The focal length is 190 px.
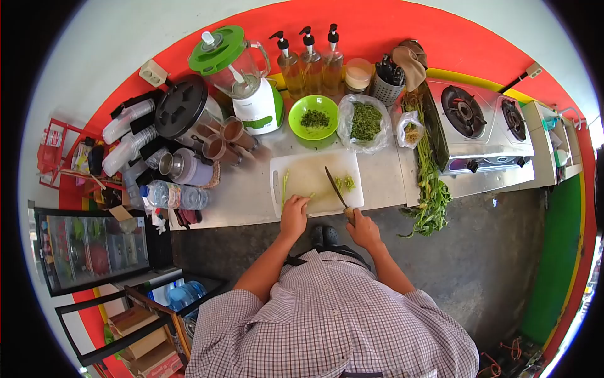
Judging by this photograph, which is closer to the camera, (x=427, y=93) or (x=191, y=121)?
(x=191, y=121)

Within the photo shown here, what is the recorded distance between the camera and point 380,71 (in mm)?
507

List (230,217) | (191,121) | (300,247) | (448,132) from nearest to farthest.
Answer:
(191,121)
(448,132)
(230,217)
(300,247)

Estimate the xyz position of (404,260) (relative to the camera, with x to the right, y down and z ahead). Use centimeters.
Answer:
(71.0, 53.4, 132.4)

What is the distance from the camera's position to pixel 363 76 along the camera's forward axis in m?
0.550

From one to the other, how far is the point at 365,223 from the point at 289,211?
0.229 metres

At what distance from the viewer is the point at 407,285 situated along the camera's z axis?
41.5 cm

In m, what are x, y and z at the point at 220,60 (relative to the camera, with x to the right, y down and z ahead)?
(-0.196, -0.274, 0.299)

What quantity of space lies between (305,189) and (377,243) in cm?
28.8

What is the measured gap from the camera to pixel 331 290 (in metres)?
0.313

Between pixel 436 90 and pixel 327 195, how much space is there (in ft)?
1.854

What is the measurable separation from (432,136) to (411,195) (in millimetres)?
246

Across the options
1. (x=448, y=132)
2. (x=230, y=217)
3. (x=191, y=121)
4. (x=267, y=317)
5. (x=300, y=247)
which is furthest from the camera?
(x=300, y=247)

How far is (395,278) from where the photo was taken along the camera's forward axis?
432mm

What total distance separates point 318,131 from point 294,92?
179 mm

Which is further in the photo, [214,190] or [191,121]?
[214,190]

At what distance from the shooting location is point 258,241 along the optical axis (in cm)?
141.8

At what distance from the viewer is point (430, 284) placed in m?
1.239

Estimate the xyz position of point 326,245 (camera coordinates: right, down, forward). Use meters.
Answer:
(0.090, 0.387, 1.355)

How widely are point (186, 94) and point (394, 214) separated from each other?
1373mm

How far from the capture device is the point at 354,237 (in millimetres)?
566

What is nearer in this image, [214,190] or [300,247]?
[214,190]

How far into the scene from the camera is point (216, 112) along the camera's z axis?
1.812 ft
